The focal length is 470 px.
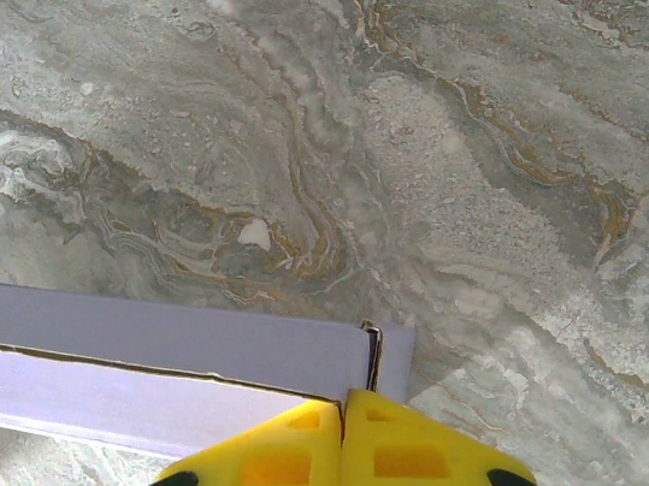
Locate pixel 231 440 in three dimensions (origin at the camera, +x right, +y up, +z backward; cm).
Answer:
(-1.5, -3.1, -7.4)

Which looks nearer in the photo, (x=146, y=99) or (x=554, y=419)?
(x=554, y=419)

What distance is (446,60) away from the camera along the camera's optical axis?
0.285 meters

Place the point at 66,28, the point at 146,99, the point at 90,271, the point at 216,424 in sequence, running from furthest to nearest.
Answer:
the point at 66,28
the point at 146,99
the point at 90,271
the point at 216,424

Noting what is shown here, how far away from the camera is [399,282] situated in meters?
0.260

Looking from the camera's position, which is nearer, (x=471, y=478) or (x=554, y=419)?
(x=471, y=478)

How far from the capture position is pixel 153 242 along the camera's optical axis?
0.986 ft

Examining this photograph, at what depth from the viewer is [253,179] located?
29.5cm

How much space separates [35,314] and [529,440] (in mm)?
218

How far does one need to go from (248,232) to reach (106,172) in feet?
0.380

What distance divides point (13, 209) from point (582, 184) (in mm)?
367

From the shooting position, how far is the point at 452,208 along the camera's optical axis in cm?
26.3

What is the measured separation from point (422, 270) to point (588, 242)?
88mm

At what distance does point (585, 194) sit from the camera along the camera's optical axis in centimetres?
24.8

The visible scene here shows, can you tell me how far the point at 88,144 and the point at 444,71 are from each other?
24.6 centimetres

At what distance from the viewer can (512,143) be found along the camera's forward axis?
26.4 cm

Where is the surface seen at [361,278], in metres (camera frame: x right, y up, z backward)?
(0.021, -0.020, -0.265)

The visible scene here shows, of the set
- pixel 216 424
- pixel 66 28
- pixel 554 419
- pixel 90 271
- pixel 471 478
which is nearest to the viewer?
pixel 471 478

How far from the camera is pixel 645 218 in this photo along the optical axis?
0.238 metres

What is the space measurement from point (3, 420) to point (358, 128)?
0.736ft

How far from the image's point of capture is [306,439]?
0.073 m

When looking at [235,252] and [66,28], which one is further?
[66,28]

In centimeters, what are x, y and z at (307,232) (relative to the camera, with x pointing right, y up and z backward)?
(-1.0, 0.6, -27.9)
